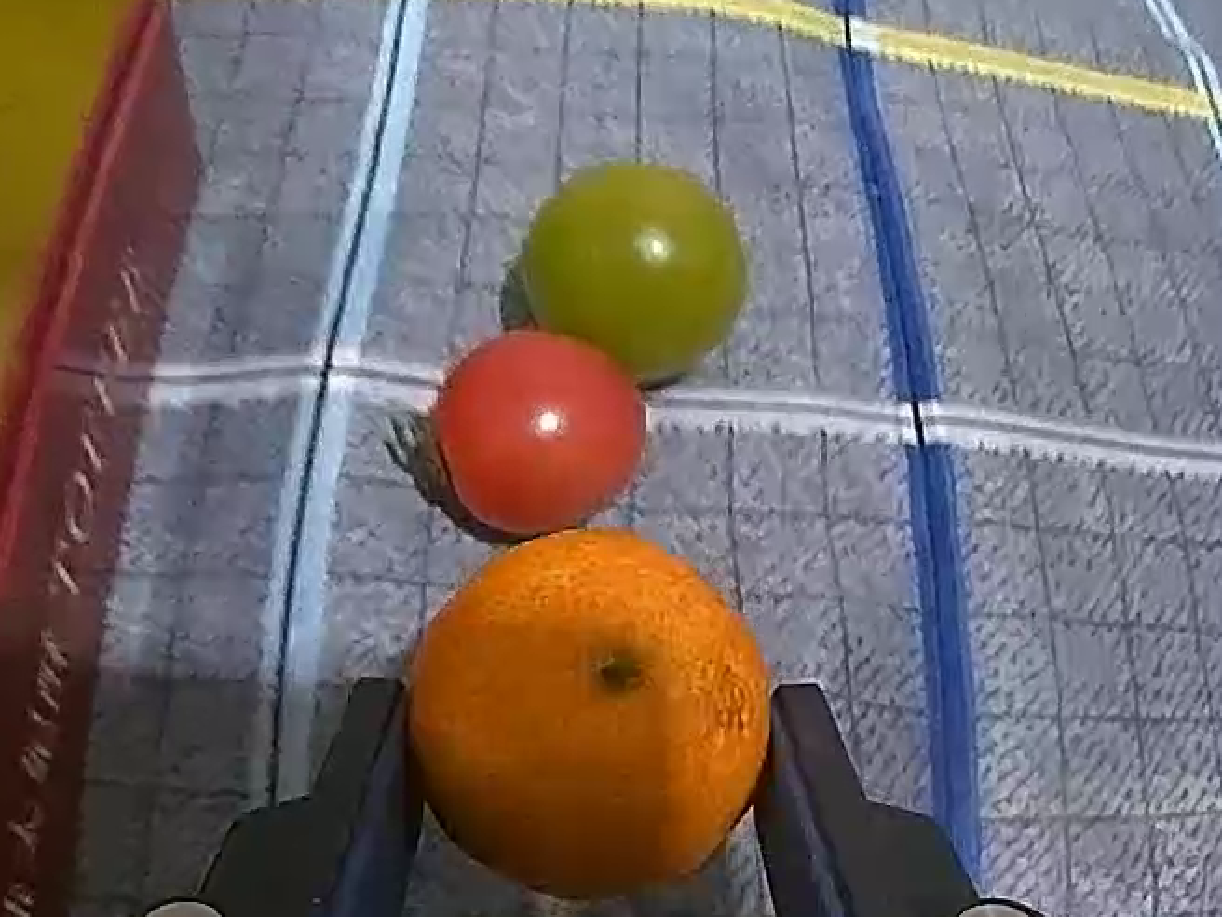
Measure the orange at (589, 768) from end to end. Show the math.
Physical size ≈ 3.7 cm
Endpoints: (589, 530), (589, 897)
Size in pixels = 897 − 530 = 367 px
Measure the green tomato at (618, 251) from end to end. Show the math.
Physical size ≈ 3.5 cm
Endpoints: (540, 207), (734, 317)
Size in pixels = √((734 − 540)² + (317 − 207)²) = 223 px
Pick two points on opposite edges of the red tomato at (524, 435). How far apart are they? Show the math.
Physical size ≈ 3.0 cm
Endpoints: (447, 475), (632, 382)
Size in pixels = √((632 − 447)² + (475 − 382)²) = 207 px
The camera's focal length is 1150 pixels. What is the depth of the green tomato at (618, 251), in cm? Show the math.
Distance = focal length × physical size / size in pixels = 1150 × 3.5 / 223 = 18.0 cm
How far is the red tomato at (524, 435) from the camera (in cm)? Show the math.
Distance = focal length × physical size / size in pixels = 1150 × 3.0 / 207 = 16.7 cm
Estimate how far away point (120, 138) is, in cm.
16.4
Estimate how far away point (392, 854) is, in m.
0.098
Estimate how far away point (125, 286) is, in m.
0.173
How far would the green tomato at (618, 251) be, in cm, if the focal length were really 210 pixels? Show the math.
Distance = focal length × physical size / size in pixels = 210 × 3.5 / 223 = 3.3 cm
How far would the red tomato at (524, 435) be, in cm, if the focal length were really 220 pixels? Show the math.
Distance = focal length × physical size / size in pixels = 220 × 3.0 / 207 = 3.2 cm
